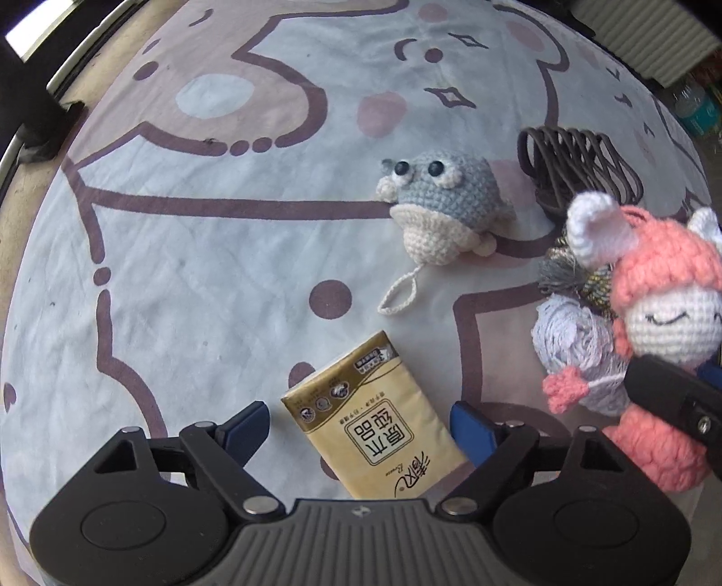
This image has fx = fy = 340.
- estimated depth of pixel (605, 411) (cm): 15.7
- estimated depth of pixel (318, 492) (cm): 16.1
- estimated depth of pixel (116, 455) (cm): 7.3
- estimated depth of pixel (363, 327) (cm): 17.1
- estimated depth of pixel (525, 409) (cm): 17.6
